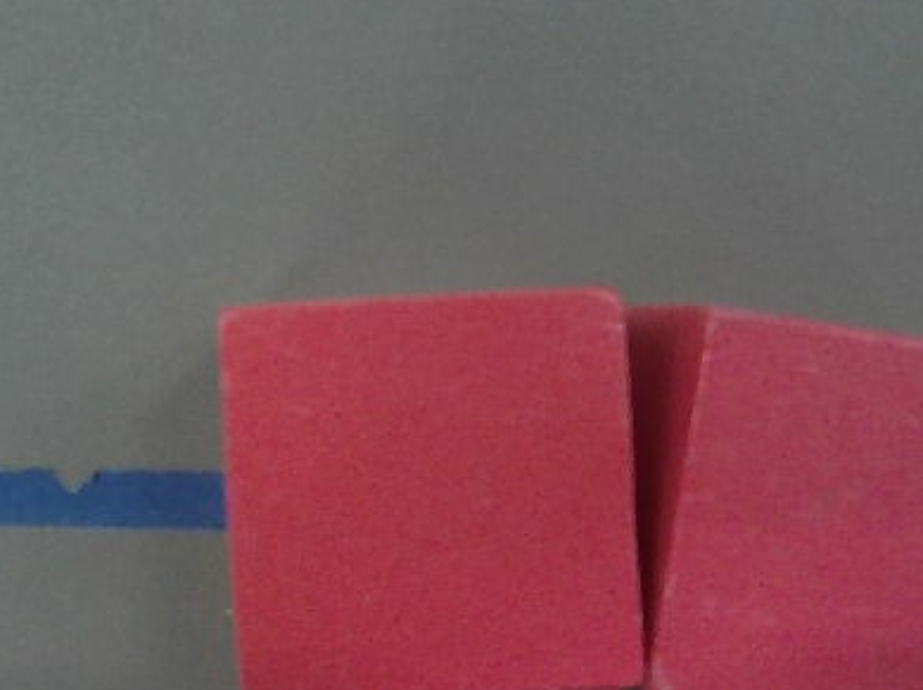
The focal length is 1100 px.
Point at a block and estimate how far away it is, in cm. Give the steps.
Pixel: (430, 449)
Edges: (227, 509), (633, 486)
Apparent span = √((633 - 227)² + (509 - 486)²) = 407 px
Actual span ≈ 5.2 cm
Depth = focal length × actual span / apparent span = 1100 × 5.2 / 407 = 14.1 cm
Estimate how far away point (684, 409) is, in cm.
14.3
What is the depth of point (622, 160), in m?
0.187
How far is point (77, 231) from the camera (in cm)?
18.7
